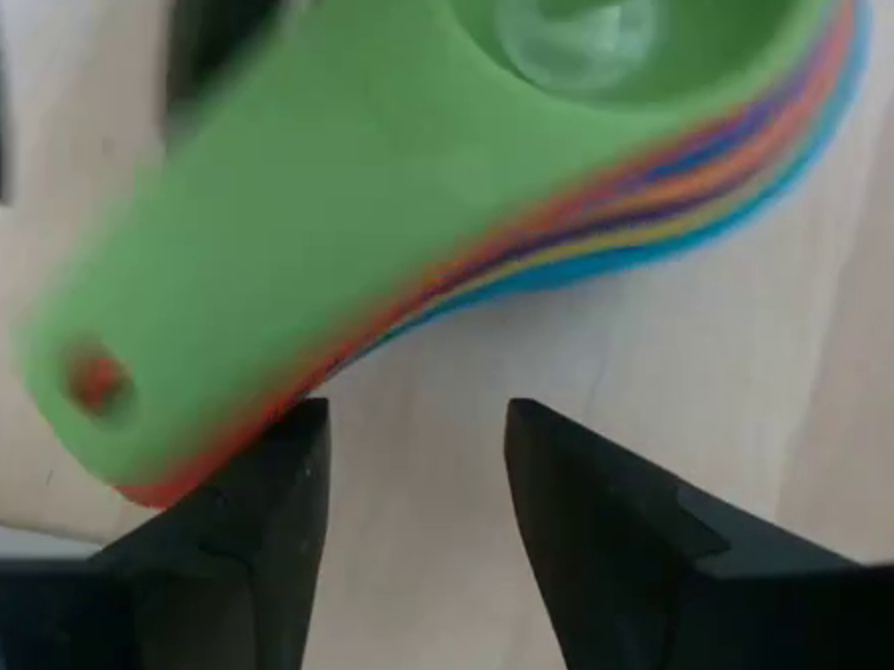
Does pointing the jaws straight at the nested measuring cups near (559, 137) require an upward or a downward shift in the gripper camera image? Answer in a sentence. In this camera frame, the fingers aim at the nested measuring cups near (559, 137) once they move up.
Depth to the nested measuring cups near (559, 137), please. Give it in centimeters. Answer in a sentence. Looking through the camera, the nested measuring cups near (559, 137) is about 8.0 centimetres away.
which way to nudge the arm for the nested measuring cups near (559, 137), left or right
Answer in a sentence. To center on the nested measuring cups near (559, 137), the arm must translate right.
